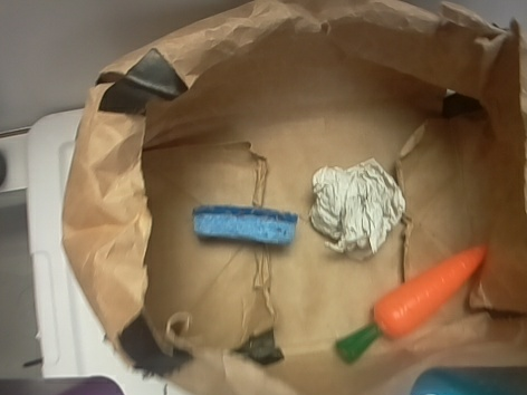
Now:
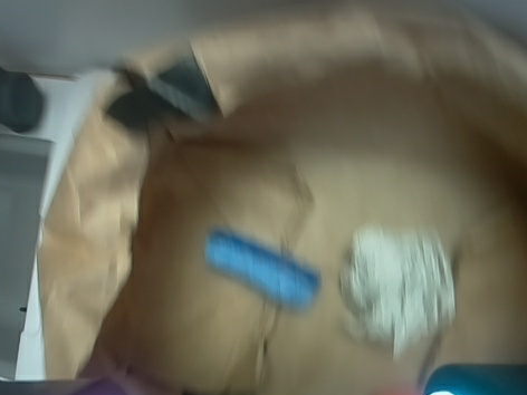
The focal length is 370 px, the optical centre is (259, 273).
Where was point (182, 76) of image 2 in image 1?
[150, 64]
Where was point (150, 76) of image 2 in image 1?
[124, 70]
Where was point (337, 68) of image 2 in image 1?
[261, 38]
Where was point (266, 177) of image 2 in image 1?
[223, 158]
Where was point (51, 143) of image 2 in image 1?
[23, 189]
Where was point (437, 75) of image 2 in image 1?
[331, 28]
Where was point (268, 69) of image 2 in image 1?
[213, 48]
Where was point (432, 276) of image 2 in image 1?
[380, 187]
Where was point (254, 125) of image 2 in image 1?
[200, 118]
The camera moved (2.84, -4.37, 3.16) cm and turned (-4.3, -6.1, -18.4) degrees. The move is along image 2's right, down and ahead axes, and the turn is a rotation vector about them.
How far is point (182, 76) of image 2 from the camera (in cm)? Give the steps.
Match in image 1: (150, 64)
Lens distortion: too large to triangulate
Depth by eye ≈ 12.3 cm
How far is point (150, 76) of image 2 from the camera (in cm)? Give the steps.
Match in image 1: (124, 70)
Lens distortion: too large to triangulate
Depth by eye ≈ 12.3 cm
